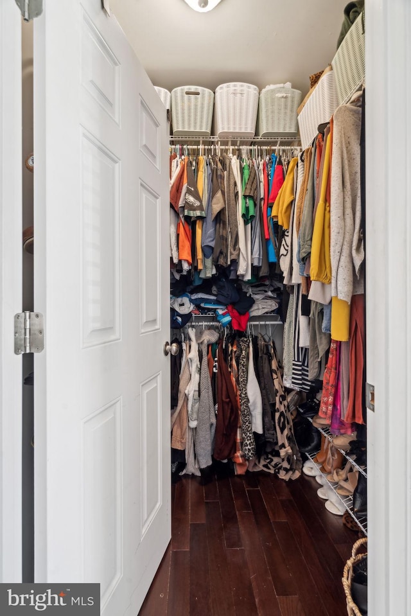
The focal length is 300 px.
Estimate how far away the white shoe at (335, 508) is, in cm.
160.6
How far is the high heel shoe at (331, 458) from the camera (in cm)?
175.1
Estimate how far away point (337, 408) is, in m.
1.239
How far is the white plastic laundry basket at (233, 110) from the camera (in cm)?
194.4
